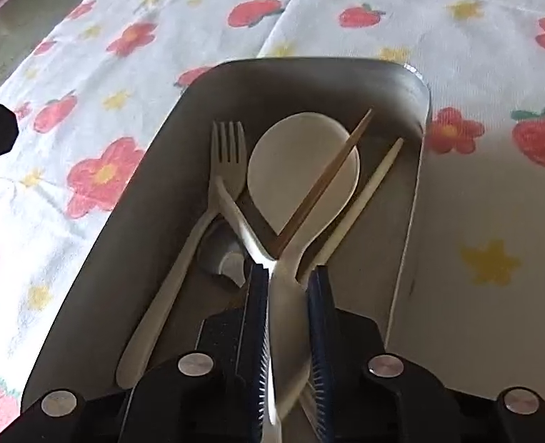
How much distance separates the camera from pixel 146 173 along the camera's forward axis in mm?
197

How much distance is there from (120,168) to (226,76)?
10.6 centimetres

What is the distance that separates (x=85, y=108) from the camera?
0.340 metres

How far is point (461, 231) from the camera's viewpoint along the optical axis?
0.632 ft

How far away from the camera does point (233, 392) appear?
0.080 m

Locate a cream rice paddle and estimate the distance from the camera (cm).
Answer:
(299, 155), 21.0 cm

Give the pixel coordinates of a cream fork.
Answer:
(226, 148)

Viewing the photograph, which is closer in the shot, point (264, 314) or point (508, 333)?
point (264, 314)

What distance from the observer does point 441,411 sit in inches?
2.71

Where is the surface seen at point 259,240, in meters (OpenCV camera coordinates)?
(-0.006, 0.009, 0.204)

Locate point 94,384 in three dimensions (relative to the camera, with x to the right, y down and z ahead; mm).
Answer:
(-78, 73, 174)

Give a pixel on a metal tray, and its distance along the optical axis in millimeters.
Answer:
[363,80], 201 millimeters

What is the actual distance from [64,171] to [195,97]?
5.53 inches

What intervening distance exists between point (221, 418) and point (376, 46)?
277mm

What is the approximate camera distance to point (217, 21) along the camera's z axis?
0.365m

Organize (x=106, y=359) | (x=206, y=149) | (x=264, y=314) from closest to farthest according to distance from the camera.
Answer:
(x=264, y=314)
(x=106, y=359)
(x=206, y=149)

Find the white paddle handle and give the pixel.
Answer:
(281, 334)

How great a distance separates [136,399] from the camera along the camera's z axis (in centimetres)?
7.2

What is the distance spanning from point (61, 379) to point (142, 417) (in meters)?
0.113

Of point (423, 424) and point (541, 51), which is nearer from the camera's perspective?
point (423, 424)

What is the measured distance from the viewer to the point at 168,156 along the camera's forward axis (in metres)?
0.211
